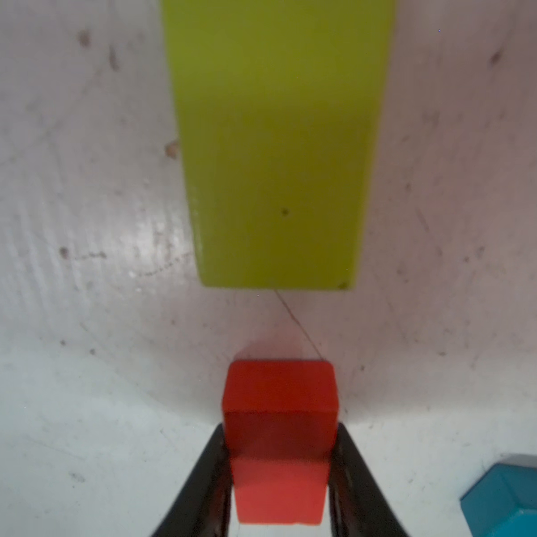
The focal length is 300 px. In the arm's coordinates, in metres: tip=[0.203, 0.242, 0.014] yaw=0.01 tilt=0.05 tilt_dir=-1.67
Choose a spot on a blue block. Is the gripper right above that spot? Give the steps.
Blue block: pixel (522, 502)
Spot straight below the gripper: (289, 439)
Error right in the image ≈ 0.082 m
Error up in the image ≈ -0.026 m
Image right, in the arm's axes = (cos(yaw), sin(yaw)) = (cos(0.01), sin(0.01)) = (1.000, 0.010)
Image up, in the arm's axes = (-sin(yaw), cos(yaw)) = (-0.010, 1.000)
Move = error right × image right + error up × image up = 0.082 × (1.000, 0.010) + (-0.026) × (-0.010, 1.000) = (0.082, -0.025) m
Target = tip + move = (0.203, 0.242) + (0.082, -0.025) = (0.285, 0.217) m
Distance to move = √(0.082² + (-0.025)²) = 0.086 m
Lined up (within 0.02 m)? 0.086 ≥ 0.02, so no
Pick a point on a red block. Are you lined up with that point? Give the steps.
Red block: pixel (280, 398)
Spot straight below the gripper: (289, 439)
Error right in the image ≈ -0.002 m
Error up in the image ≈ 0.025 m
Image right, in the arm's axes = (cos(yaw), sin(yaw)) = (cos(0.01), sin(0.01)) = (1.000, 0.010)
Image up, in the arm's axes = (-sin(yaw), cos(yaw)) = (-0.010, 1.000)
Move = error right × image right + error up × image up = -0.002 × (1.000, 0.010) + 0.025 × (-0.010, 1.000) = (-0.002, 0.025) m
Target = tip + move = (0.203, 0.242) + (-0.002, 0.025) = (0.201, 0.267) m
Distance to move = √((-0.002)² + 0.025²) = 0.025 m
Lined up (within 0.02 m)? 0.025 ≥ 0.02, so no
